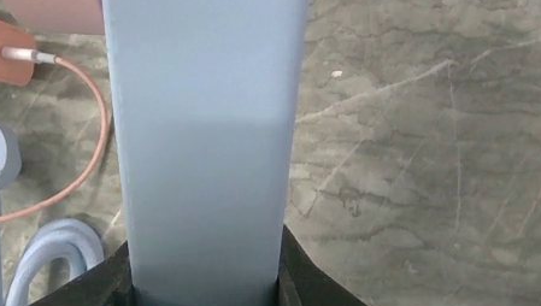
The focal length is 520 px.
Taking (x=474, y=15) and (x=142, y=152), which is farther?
(x=474, y=15)

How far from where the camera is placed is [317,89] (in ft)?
0.770

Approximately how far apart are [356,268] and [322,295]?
0.143m

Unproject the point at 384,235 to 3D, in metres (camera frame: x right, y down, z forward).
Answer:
(0.048, 0.035, 0.225)

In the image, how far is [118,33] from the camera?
70mm

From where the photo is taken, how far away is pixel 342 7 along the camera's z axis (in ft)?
0.767

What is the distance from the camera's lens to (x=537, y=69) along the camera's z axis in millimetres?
213

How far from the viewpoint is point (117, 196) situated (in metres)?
0.257

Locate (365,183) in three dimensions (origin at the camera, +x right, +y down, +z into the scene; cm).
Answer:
(4.0, 1.3, 22.8)

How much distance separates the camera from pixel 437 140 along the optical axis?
22.2 centimetres

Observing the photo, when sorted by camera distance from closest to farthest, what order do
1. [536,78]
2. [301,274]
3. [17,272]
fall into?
[301,274]
[536,78]
[17,272]

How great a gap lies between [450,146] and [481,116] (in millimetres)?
17

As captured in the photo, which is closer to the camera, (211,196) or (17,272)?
(211,196)

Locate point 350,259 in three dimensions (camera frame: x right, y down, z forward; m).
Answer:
(0.034, 0.046, 0.228)

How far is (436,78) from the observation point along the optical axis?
0.731 ft

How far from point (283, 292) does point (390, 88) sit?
15.3cm

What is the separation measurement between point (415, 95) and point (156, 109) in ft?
0.551

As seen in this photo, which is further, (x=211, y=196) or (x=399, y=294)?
(x=399, y=294)

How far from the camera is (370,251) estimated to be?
8.90 inches

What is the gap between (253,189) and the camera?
85 mm

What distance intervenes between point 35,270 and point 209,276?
18.7 centimetres

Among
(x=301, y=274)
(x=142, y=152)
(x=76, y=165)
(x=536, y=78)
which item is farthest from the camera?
(x=76, y=165)

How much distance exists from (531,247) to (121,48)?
19.3cm
